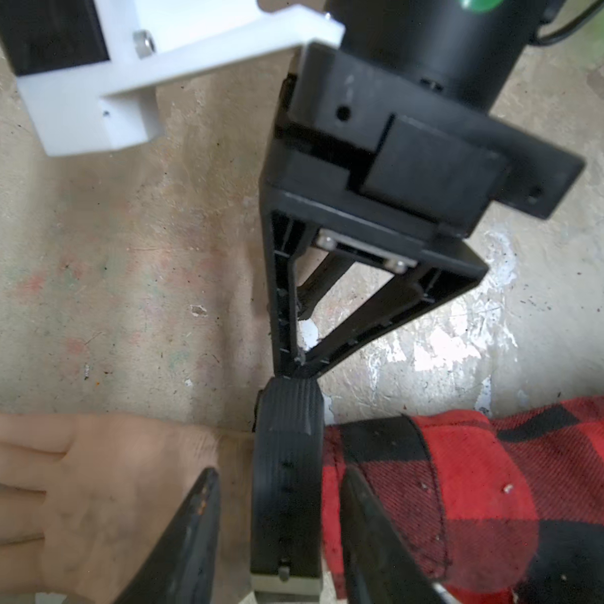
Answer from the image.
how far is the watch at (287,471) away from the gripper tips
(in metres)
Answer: Approx. 0.012 m.
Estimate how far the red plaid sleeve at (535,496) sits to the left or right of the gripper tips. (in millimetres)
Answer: 95 mm right.
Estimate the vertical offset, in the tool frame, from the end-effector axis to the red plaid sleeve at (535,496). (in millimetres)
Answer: 33 mm down.
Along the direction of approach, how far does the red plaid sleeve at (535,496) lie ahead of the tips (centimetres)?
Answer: Approx. 2.0 cm.
